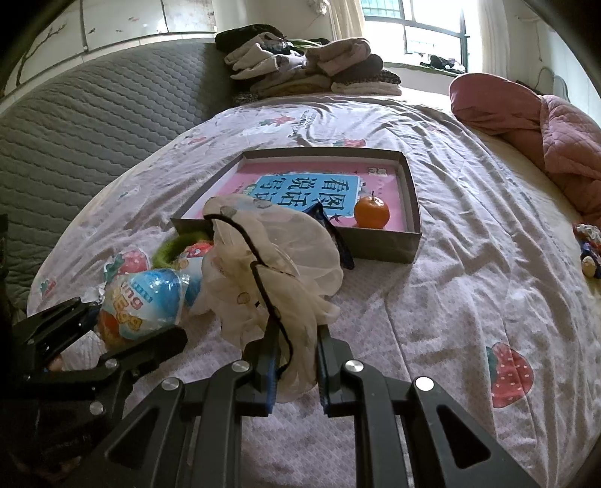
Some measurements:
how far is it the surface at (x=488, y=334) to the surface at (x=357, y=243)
15.1 cm

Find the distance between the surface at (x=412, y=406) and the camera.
5.9 cm

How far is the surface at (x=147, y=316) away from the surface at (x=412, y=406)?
12.8 cm

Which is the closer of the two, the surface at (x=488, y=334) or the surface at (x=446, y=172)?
The surface at (x=488, y=334)

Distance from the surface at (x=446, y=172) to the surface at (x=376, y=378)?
39.1 cm

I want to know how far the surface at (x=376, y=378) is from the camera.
7.0 cm

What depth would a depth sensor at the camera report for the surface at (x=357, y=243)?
21.2 cm

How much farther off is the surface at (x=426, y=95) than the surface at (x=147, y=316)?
82.8 cm

